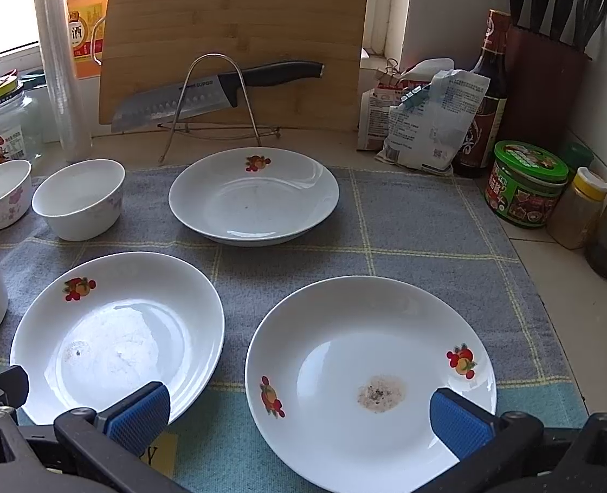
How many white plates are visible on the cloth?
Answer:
Three plates
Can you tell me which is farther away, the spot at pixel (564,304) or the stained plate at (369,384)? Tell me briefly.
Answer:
That's the spot at pixel (564,304).
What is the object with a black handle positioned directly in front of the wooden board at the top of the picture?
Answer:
It is a kitchen knife with a broad metal blade.
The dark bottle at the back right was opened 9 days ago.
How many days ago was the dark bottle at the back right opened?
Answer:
9 days ago
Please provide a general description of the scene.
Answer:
The photo shows a kitchen counter covered with a checked cloth, on which white dishes have been set out. A wooden board stands upright at the back, and jars, packets and a dark bottle are arranged around the edges. Black gripper fingers with blue pads are visible along the bottom.
